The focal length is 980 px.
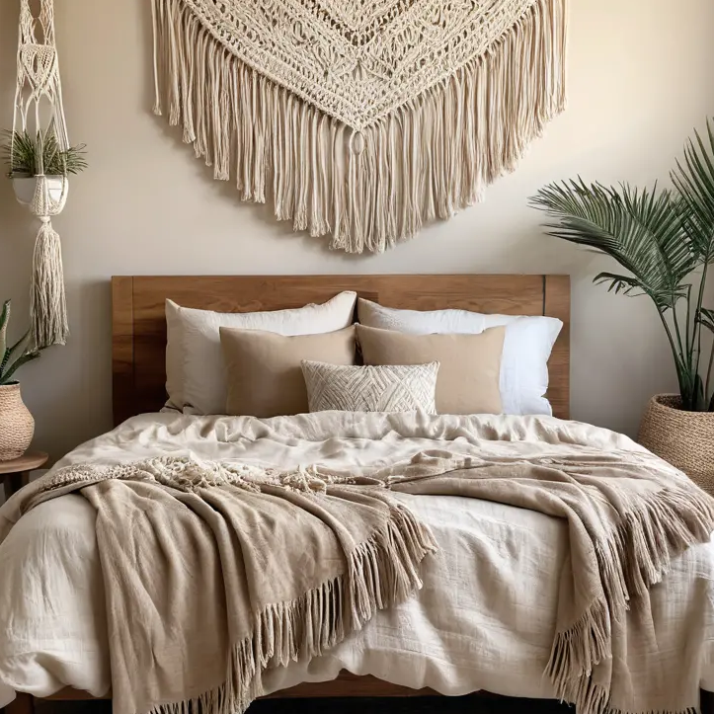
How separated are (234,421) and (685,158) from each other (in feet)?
6.38

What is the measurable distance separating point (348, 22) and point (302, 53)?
0.66 ft

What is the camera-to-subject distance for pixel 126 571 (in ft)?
6.68

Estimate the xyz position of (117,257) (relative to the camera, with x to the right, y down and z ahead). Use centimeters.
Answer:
(-90, -37, 365)

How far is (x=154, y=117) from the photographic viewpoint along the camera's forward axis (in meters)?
3.61

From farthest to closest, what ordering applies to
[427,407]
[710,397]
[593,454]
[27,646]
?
[710,397] → [427,407] → [593,454] → [27,646]

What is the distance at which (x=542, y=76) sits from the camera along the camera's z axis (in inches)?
141

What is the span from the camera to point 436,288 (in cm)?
362

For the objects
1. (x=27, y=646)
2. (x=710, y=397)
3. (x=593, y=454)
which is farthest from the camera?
(x=710, y=397)

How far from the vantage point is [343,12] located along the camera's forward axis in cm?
353

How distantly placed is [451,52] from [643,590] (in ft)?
7.17

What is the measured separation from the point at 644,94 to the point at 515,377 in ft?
3.92

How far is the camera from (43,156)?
3.39 m

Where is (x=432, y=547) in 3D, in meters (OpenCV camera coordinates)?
(0.16, 0.40, 2.10)

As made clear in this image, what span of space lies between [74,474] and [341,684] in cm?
78

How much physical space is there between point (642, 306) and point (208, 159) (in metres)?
1.71

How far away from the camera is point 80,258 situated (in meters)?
3.65

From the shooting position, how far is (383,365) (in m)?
3.18

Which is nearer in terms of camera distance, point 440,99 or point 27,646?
point 27,646

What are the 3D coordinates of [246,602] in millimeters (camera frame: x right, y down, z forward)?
(-227, 504, 2050)

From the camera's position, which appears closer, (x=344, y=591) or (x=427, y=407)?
(x=344, y=591)

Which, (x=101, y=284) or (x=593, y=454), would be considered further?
(x=101, y=284)

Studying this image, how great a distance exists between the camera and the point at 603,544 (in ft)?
6.94
